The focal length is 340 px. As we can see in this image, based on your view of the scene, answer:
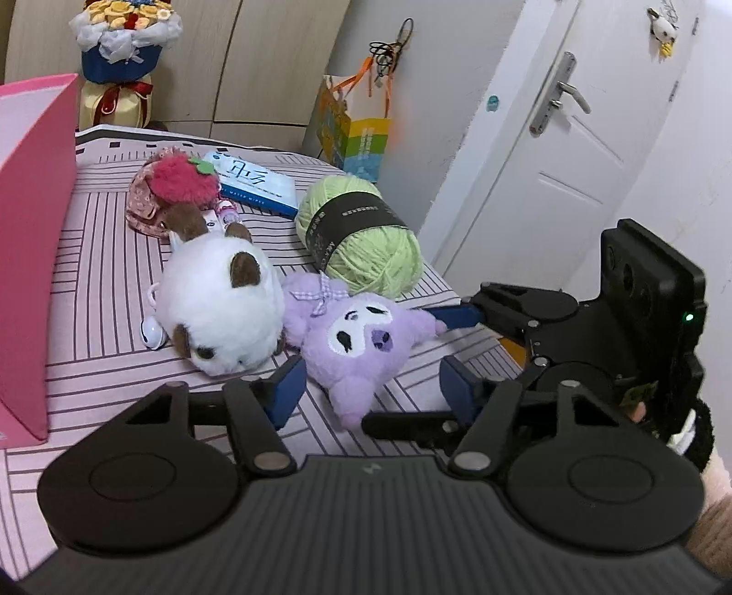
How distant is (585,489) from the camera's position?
0.144ft

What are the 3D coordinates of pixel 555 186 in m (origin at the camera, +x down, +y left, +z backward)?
(-0.270, -0.528, -0.843)

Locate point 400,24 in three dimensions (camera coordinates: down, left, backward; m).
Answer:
(-0.691, -0.082, -0.722)

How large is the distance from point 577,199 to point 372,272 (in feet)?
3.281

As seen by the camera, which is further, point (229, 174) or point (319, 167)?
point (319, 167)

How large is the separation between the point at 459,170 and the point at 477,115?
0.129 m

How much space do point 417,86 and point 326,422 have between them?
0.759m

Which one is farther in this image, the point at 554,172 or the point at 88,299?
the point at 554,172

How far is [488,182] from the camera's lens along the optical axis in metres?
0.726

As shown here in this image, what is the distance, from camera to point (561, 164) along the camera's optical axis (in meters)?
0.787

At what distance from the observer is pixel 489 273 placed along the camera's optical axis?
39.14 inches

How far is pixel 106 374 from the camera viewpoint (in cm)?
14.6

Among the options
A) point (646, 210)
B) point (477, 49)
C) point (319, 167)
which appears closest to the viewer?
point (319, 167)

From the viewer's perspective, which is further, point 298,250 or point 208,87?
point 208,87

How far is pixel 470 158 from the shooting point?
0.660 m

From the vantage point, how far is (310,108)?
3.519 ft

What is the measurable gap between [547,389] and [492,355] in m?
0.133

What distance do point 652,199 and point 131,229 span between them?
156.8 cm

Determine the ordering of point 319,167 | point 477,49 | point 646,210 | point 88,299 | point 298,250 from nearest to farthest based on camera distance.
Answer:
point 88,299 < point 298,250 < point 319,167 < point 477,49 < point 646,210

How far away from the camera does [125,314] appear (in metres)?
0.181

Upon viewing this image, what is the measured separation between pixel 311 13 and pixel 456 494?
3.845 ft

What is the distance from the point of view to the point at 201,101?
0.834 m

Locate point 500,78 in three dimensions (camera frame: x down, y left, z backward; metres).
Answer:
(-0.397, -0.255, -0.544)
